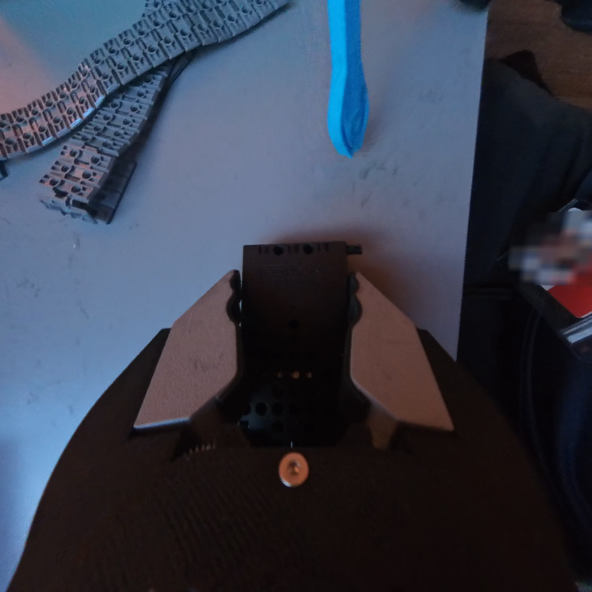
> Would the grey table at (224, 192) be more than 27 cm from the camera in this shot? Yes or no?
no
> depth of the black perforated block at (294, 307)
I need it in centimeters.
12.8 cm
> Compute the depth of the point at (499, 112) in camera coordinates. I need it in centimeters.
23.5 cm
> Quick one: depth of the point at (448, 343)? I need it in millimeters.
145 mm
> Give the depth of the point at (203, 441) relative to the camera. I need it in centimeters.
6.6 cm
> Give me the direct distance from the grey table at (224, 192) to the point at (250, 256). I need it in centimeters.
6.6 cm
